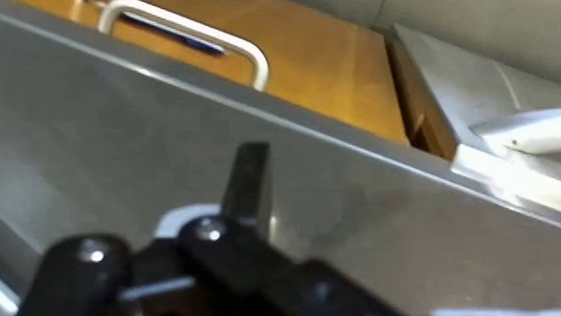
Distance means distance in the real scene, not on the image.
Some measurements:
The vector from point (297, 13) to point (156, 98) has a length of 631 millimetres.
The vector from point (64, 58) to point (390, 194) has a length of 154 millimetres.
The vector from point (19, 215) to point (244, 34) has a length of 340 millimetres.
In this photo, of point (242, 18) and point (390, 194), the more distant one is point (242, 18).
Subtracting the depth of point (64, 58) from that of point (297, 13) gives 601 millimetres.
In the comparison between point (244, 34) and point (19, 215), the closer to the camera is point (19, 215).
